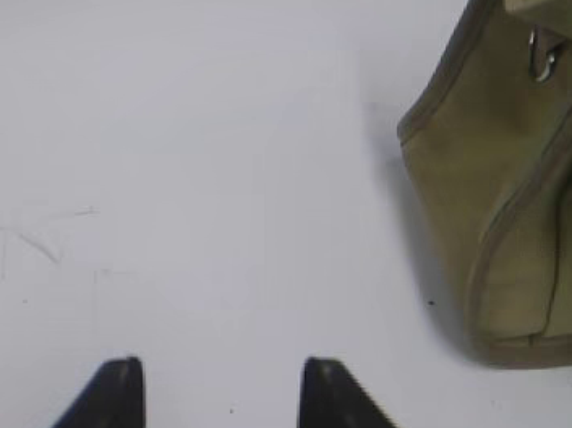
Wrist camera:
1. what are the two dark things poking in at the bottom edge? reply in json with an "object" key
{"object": "gripper fingers"}
2. Tell me the distance from the camera to the bag @ column 567, row 149. Answer in m.
0.20
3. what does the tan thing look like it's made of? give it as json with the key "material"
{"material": "fabric"}
4. Camera distance of the point at column 185, row 211 (m)?
0.31
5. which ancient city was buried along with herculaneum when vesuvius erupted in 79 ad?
pompeii was buried in that eruption.
6. Measured from the camera, is the point at column 93, row 360 farther than the point at column 235, row 133? (yes/no)
no
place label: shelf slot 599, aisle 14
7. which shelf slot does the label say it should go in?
it should go in shelf slot 599.
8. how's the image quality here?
a bit soft and grainy
